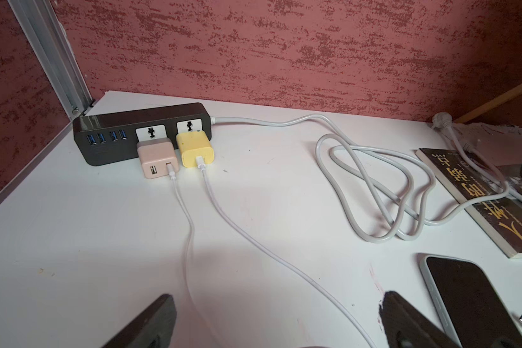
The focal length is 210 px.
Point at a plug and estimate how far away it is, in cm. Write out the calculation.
Location: (157, 150)
Edge pixels: (152, 139), (163, 175)
Span in the image = sqrt((163 - 152)^2 + (175 - 139)^2) = 38 px
Actual span ≈ 4.9 cm
Depth = focal length * actual span / span in the image = 210 * 4.9 / 38 = 27.1 cm
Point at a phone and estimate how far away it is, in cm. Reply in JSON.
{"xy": [478, 323], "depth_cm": 20.4}
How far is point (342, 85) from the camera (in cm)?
45.1
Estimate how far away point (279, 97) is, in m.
0.45
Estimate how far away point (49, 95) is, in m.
0.35
